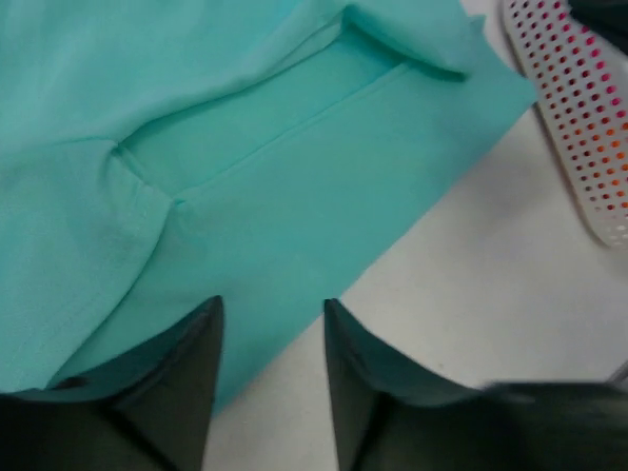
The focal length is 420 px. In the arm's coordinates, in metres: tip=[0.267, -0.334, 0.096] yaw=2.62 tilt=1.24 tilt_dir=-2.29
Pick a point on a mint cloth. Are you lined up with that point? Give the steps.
Mint cloth: at (162, 157)
Where the gripper would land if lowered straight down: (207, 328)
Gap right in the image ~ -0.032 m
Gap up in the image ~ 0.089 m
Image right, in the arm's axes = (cos(yaw), sin(yaw)) = (cos(2.62), sin(2.62)) = (-0.867, 0.498)
Image up, in the arm's axes = (-sin(yaw), cos(yaw)) = (-0.498, -0.867)
Move = gap right * image right + gap up * image up = -0.032 * (-0.867, 0.498) + 0.089 * (-0.498, -0.867) = (-0.017, -0.093) m
Goal = tip + move = (0.267, -0.334) + (-0.017, -0.093) = (0.250, -0.427) m
Length of the move = sqrt((-0.017)**2 + (-0.093)**2) = 0.095 m
Lined up (within 0.02 m)? 0.095 >= 0.02, so no
